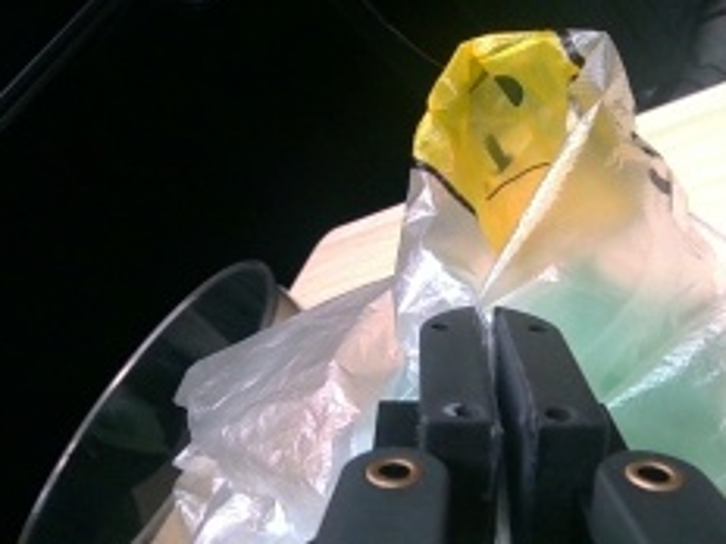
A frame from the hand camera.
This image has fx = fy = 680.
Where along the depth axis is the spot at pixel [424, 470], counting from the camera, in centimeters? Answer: 6.9 centimetres
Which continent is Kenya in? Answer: Africa
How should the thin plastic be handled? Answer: Grip gently, avoid tearing it
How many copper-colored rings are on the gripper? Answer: Two
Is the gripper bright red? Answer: No, it's black
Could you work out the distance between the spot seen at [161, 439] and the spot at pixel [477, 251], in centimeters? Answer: 25.9 centimetres
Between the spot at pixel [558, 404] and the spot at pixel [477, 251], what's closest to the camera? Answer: the spot at pixel [558, 404]
